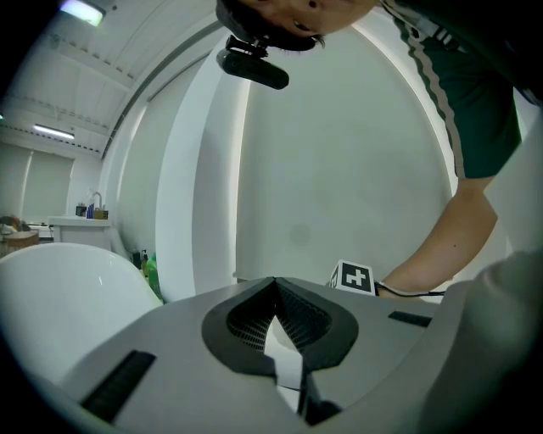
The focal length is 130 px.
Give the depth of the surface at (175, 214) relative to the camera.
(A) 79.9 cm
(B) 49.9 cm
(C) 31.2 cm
C

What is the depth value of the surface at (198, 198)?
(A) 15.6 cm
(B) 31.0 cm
B

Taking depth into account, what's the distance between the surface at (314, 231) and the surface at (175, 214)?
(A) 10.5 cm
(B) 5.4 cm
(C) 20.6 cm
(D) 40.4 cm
D

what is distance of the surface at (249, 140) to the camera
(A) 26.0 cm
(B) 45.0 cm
B

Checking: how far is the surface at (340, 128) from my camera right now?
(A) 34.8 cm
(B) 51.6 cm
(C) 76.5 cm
A

